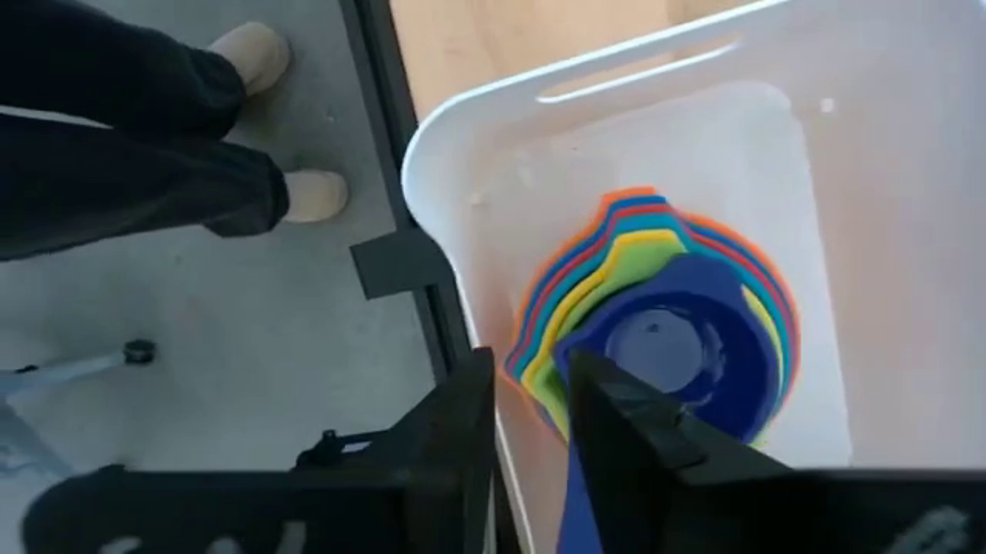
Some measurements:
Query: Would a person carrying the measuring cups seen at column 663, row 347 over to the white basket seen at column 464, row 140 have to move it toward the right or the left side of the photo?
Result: left
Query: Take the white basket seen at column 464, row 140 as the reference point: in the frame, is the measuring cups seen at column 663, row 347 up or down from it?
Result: down
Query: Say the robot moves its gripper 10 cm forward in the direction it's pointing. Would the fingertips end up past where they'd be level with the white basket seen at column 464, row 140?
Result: yes
